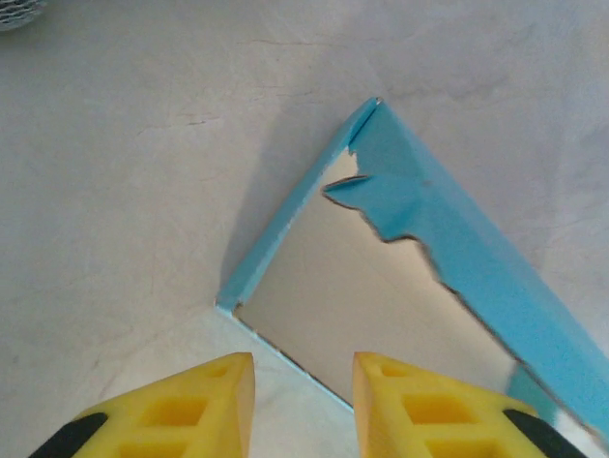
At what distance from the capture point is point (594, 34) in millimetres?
450

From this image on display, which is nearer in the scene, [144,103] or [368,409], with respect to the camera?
[368,409]

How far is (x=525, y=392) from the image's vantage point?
24.8 centimetres

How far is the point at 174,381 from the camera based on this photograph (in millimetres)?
75

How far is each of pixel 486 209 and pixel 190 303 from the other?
0.721 feet

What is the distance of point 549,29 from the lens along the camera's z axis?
39.2cm

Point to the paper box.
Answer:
[432,220]

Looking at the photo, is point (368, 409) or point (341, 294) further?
point (341, 294)

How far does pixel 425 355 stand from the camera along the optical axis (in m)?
0.220

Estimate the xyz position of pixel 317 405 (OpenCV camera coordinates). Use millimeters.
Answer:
(6, 84, 181)

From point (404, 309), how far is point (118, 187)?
0.162 meters

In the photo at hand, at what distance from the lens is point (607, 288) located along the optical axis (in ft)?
1.131

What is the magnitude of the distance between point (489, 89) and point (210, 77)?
0.239 meters

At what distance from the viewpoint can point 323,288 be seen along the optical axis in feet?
0.640

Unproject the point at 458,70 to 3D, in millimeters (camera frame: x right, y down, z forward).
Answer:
(120, -123, 295)

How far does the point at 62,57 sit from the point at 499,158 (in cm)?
29.2

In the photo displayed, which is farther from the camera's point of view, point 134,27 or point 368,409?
point 134,27

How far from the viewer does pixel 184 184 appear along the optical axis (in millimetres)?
170
